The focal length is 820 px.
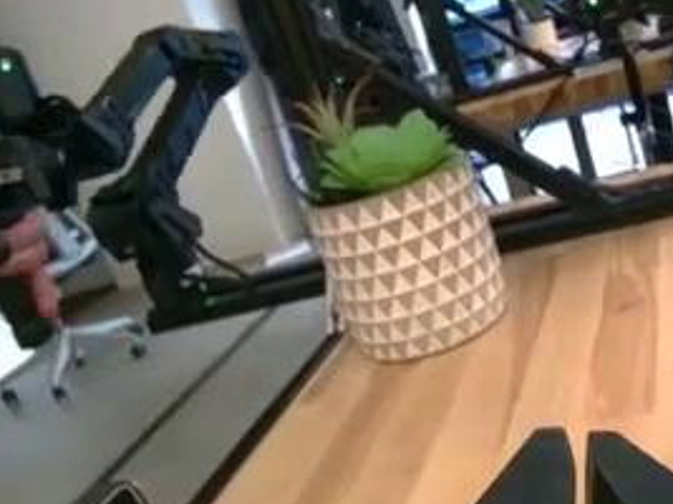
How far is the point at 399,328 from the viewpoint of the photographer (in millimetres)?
610

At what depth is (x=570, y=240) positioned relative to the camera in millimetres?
744

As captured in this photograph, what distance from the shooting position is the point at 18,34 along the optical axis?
3.832 metres

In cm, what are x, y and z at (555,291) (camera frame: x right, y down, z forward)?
(17.5, 3.0, 64.0)

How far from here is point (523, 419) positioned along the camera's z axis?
0.467 metres

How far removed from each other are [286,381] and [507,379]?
8.65 inches

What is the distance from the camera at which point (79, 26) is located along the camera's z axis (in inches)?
147.96

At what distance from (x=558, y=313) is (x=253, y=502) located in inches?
10.01

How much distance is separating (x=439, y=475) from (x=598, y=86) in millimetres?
1514

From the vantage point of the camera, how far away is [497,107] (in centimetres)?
188.1

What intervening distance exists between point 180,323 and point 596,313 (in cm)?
51.8

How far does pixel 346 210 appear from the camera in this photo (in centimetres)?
59.4

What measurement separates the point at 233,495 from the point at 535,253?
369mm

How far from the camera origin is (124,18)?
145.63 inches

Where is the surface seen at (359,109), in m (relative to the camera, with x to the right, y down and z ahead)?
(0.025, -0.129, 0.777)

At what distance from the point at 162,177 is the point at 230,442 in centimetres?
41.1

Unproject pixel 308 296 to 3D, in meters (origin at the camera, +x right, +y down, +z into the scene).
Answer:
(-0.025, 0.048, 0.901)

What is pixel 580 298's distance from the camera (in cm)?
60.3
